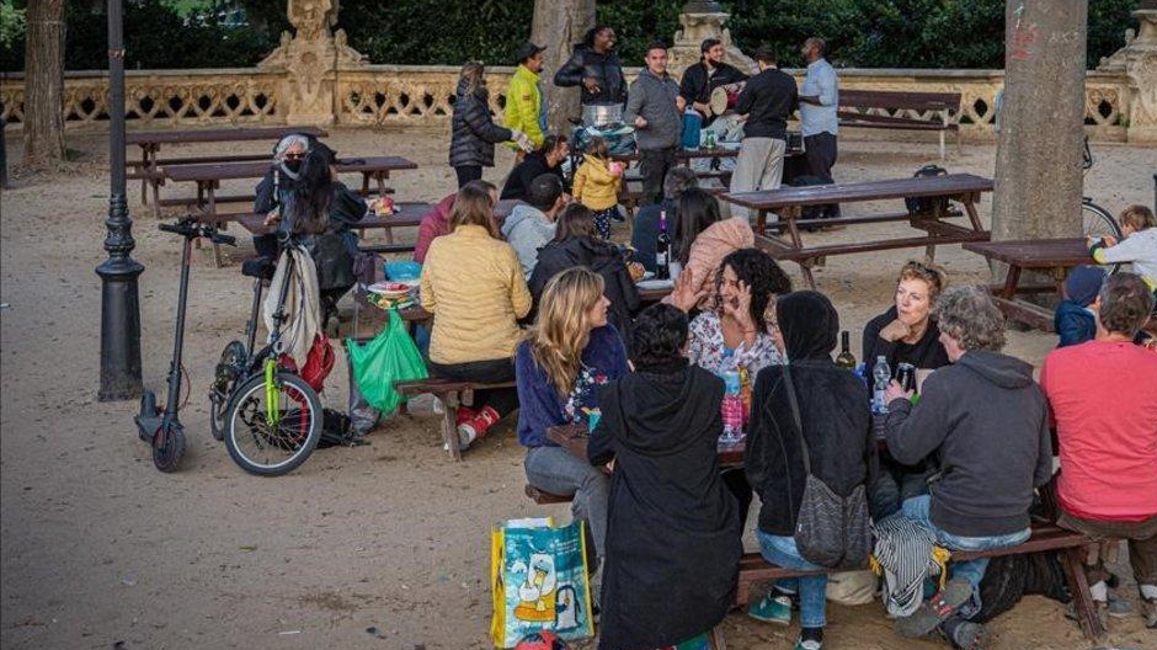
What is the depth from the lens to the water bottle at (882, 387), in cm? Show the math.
Opposite edges: (881, 355), (881, 413)
True size parallel to the image plane ~ 23.7 cm
Size in the image = 413 - 355 = 58 px
Focal length ~ 1800 px
Depth = focal length * true size / size in the image = 1800 * 23.7 / 58 = 735.5 cm
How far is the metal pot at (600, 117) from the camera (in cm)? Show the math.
Opposite edges: (581, 117), (623, 115)
True size parallel to the image plane ~ 37.7 cm
Size in the image = sqrt((623 - 581)**2 + (117 - 115)**2) = 42 px
Depth = focal length * true size / size in the image = 1800 * 37.7 / 42 = 1615.7 cm
